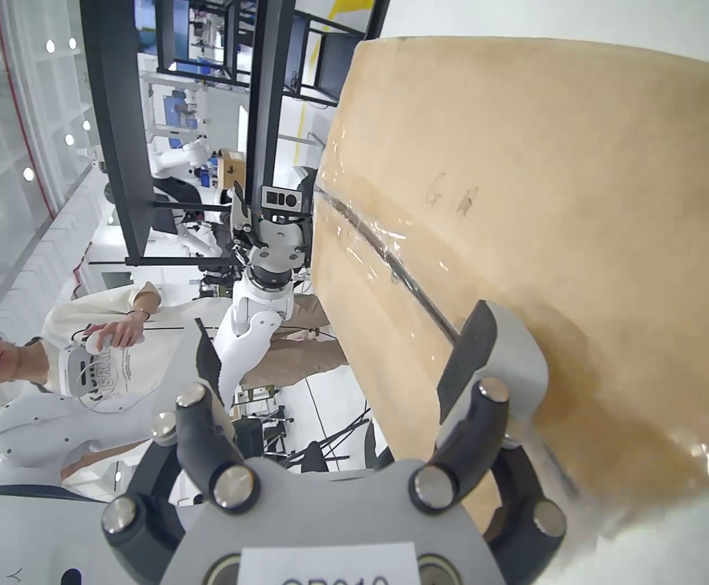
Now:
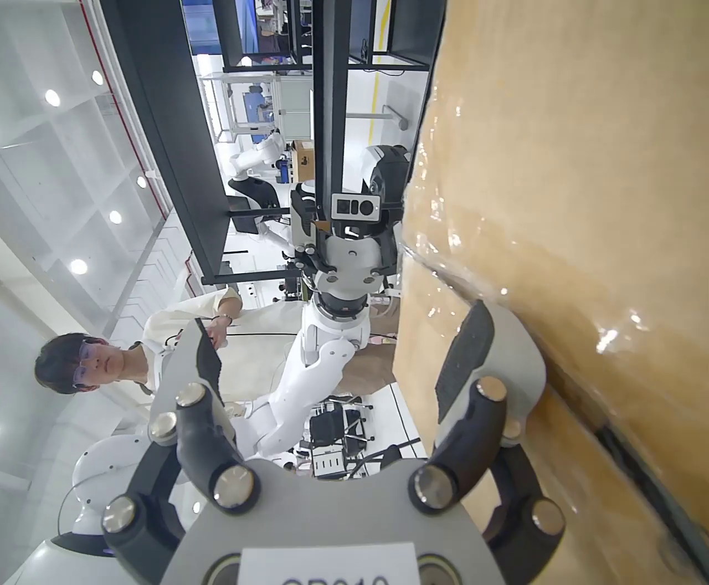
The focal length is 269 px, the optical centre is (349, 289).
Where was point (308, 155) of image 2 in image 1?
[235, 164]
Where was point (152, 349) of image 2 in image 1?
[55, 345]
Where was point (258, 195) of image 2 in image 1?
[180, 195]
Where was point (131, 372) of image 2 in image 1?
[28, 371]
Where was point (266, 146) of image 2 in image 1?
[193, 148]
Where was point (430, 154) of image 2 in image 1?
[329, 149]
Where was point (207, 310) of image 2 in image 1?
[121, 304]
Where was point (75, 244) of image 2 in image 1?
out of view
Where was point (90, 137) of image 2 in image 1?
out of view
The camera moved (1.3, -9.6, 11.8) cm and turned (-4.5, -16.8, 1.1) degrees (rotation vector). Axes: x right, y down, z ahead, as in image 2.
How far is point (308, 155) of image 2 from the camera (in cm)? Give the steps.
Match in image 1: (235, 164)
Lens distortion: small
Without the rotation = (235, 164) rotated by (4.5, 16.8, -1.1) degrees = (315, 150)
Shift in x = 315 - 308 = 7 px, too small to triangulate
Depth by eye ≈ 146.7 cm
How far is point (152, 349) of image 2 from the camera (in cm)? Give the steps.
Match in image 1: (55, 345)
Lens distortion: too large to triangulate
Depth by eye ≈ 83.8 cm
